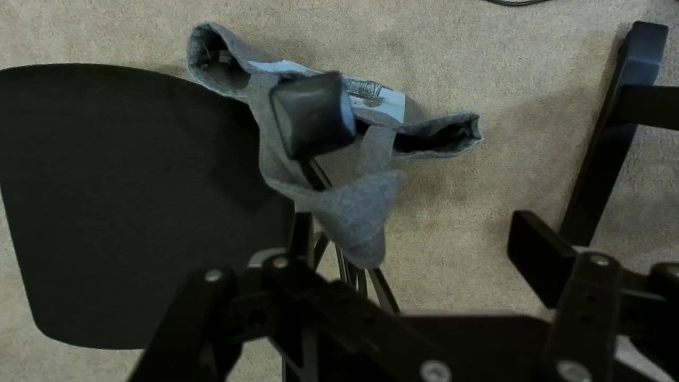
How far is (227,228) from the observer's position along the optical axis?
593 mm

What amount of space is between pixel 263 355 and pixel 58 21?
3.489 feet

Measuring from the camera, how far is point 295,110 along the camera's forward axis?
0.408ft

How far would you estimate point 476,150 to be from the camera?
3.329 feet

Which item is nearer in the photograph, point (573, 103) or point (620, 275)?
point (620, 275)

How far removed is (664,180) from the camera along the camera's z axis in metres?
1.02

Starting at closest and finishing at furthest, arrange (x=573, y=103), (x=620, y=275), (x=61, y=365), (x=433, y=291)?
(x=620, y=275)
(x=573, y=103)
(x=433, y=291)
(x=61, y=365)

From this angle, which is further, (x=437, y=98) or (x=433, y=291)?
(x=433, y=291)

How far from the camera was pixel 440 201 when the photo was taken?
1.06m

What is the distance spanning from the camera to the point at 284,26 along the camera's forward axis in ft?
3.08

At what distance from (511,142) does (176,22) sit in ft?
2.91

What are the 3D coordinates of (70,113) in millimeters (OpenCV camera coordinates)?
(-380, -109, 544)

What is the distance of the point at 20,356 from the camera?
1230 mm

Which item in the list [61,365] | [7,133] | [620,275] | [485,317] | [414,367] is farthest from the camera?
[61,365]

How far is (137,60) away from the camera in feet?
3.18

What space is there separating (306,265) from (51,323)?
0.72 metres

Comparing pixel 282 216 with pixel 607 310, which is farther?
pixel 282 216

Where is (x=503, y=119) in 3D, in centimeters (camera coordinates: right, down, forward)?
(40.9, -18.6, 99.0)

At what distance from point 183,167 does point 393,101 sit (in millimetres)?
318

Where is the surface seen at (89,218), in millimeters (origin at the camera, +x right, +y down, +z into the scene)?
(-375, 40, 578)

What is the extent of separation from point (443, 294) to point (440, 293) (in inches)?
0.46

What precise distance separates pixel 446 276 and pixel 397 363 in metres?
1.11

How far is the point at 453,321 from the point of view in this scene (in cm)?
9.5
